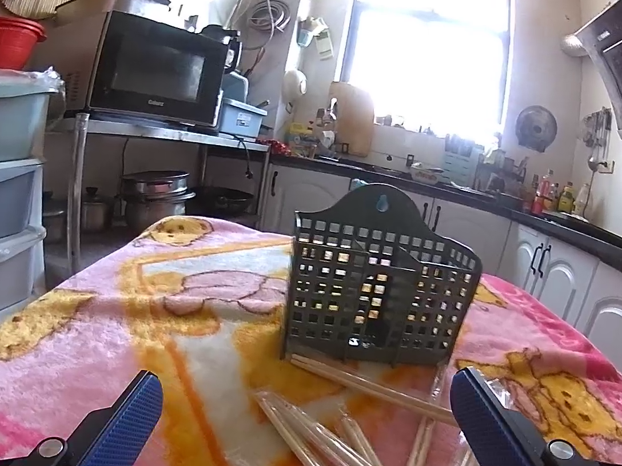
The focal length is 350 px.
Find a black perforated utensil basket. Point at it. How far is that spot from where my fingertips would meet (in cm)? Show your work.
Where the fingertips would meet: pixel (299, 373), depth ~ 13.1 cm
Black perforated utensil basket: pixel (379, 289), depth ~ 31.5 cm
Ahead = object depth - fingertip depth = 31.5 - 13.1 = 18.4 cm
Right of the fingertips ~ 7.2 cm
Down from the fingertips ~ -2.7 cm
Distance = sqrt(ahead**2 + right**2 + down**2) = sqrt(18.4**2 + 7.2**2 + (-2.7)**2) = 19.9 cm
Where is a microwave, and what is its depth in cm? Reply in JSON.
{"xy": [122, 64], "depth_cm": 64.3}
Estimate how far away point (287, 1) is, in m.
1.626
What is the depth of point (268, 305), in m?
0.398
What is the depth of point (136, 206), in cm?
100.3
